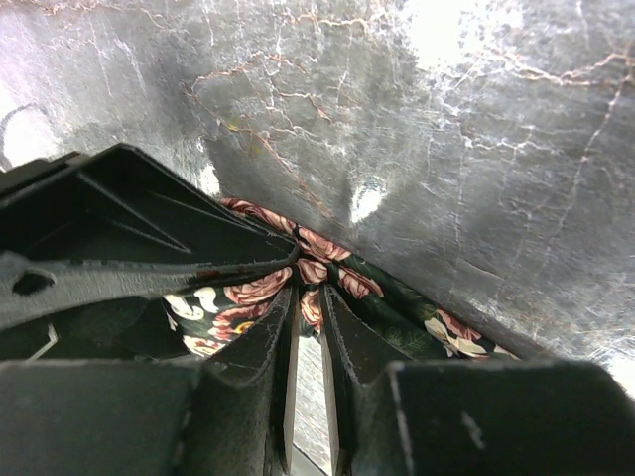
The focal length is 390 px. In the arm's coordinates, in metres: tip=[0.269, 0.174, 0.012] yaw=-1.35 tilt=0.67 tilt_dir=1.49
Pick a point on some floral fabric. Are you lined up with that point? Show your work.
Floral fabric: pixel (210, 316)
Going straight down, the gripper lands at: (310, 292)
Offset right in the image ≈ -0.020 m
Offset up in the image ≈ 0.002 m
Image right, in the arm's axes = (cos(yaw), sin(yaw)) = (cos(-1.35), sin(-1.35)) = (0.219, -0.976)
Image up, in the arm's axes = (-sin(yaw), cos(yaw)) = (0.976, 0.219)
Move = offset right × image right + offset up × image up = -0.020 × (0.219, -0.976) + 0.002 × (0.976, 0.219) = (-0.002, 0.020) m
New position = tip + move = (0.269, 0.174) + (-0.002, 0.020) = (0.267, 0.194) m
Distance to move = √((-0.002)² + 0.020²) = 0.02010 m
Lined up (within 0.02 m)? 0.02010 ≥ 0.02, so no
